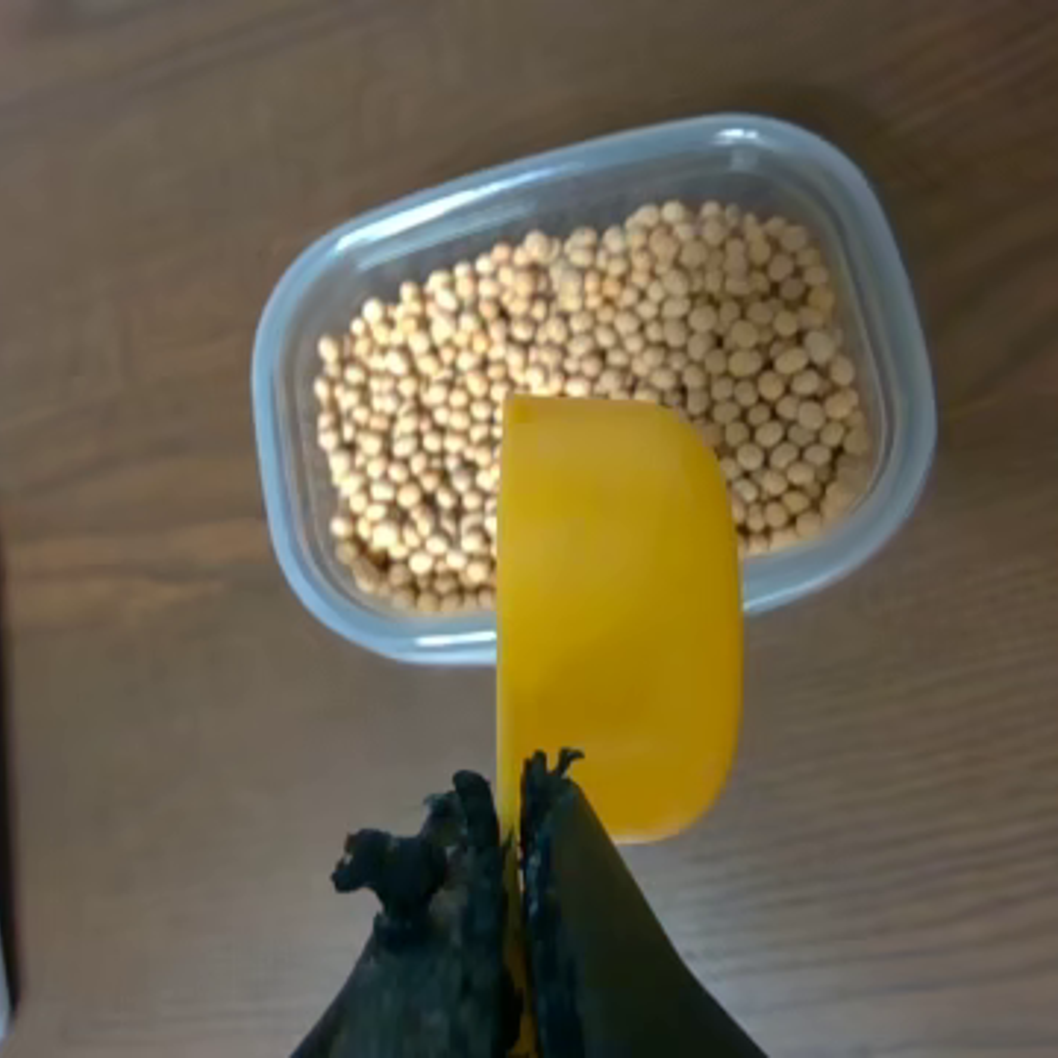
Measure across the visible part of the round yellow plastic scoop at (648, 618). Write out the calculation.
True size ≈ 3.0 cm
Endpoints: (498, 618), (739, 618)
Size in pixels = 739 - 498 = 241 px
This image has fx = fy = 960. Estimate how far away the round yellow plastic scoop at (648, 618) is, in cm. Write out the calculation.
Distance = focal length × true size / size in pixels = 960 × 3.0 / 241 = 12.0 cm
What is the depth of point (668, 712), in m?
0.113
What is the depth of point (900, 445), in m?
0.206
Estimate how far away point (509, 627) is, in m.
0.113
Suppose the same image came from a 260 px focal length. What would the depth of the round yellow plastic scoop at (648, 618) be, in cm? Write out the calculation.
Distance = focal length × true size / size in pixels = 260 × 3.0 / 241 = 3.2 cm
